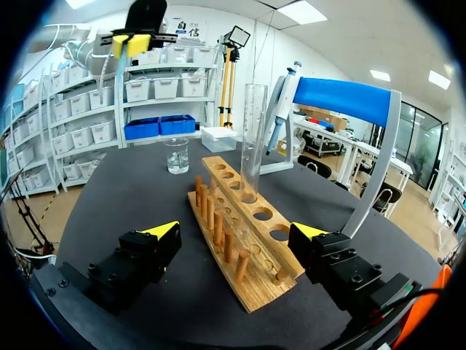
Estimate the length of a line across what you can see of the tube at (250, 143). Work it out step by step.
Physical size: about 1.9 cm
Opposite edges: (243, 143), (263, 144)
Size in pixels = sqrt((263 - 243)^2 + (144 - 143)^2) = 20 px
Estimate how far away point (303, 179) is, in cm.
41.2
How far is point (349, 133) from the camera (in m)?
1.39
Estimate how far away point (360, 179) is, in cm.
223.3
